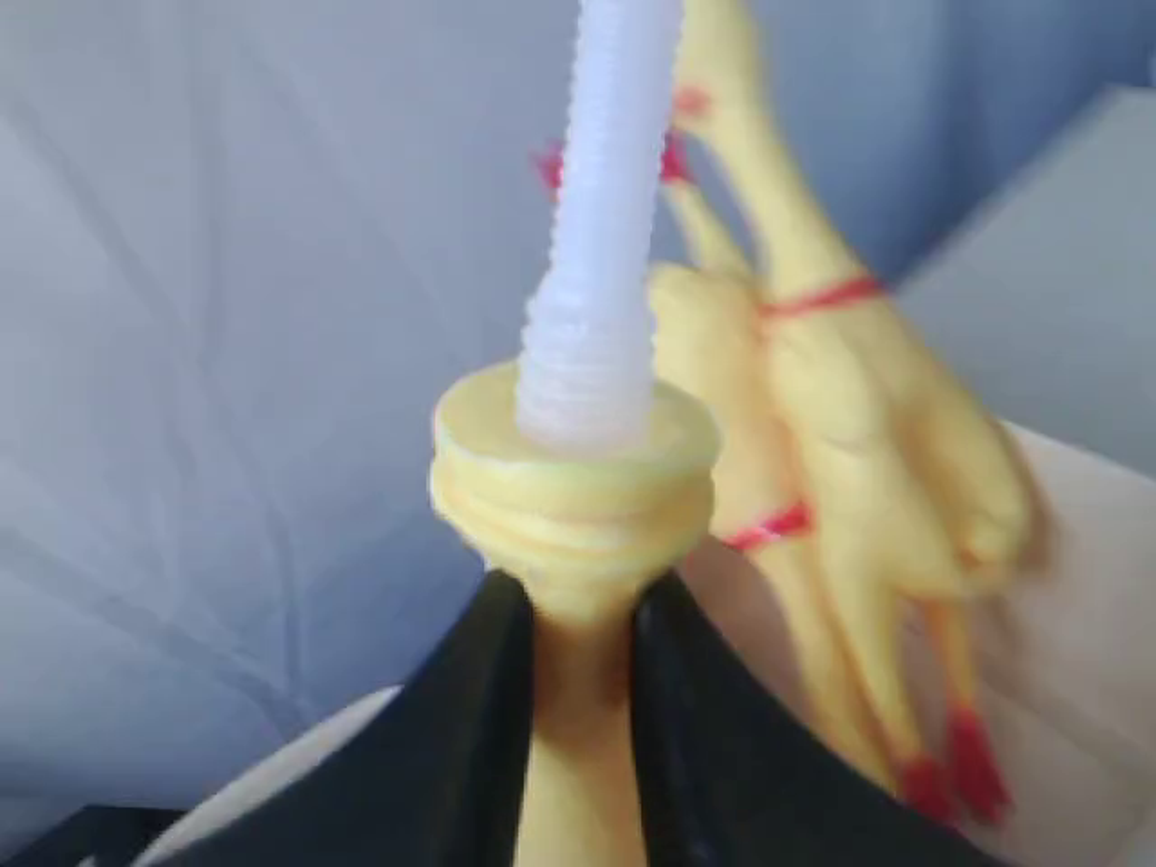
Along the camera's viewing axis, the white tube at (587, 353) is 4.1 in out.
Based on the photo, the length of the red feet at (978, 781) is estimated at 1.9 in.
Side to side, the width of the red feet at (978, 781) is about 0.7 in.
